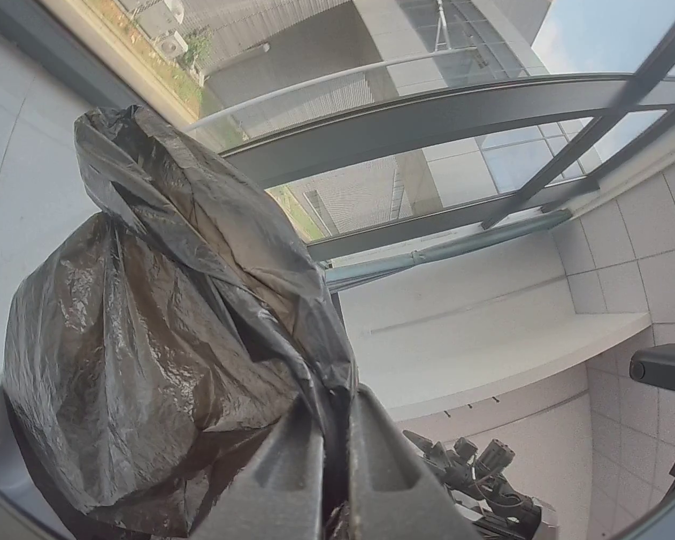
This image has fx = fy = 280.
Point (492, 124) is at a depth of 79.1 cm.
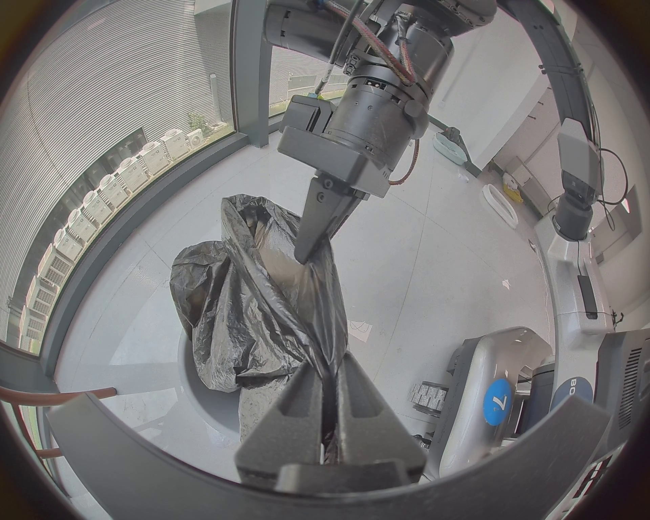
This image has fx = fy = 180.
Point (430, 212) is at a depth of 78.9 cm.
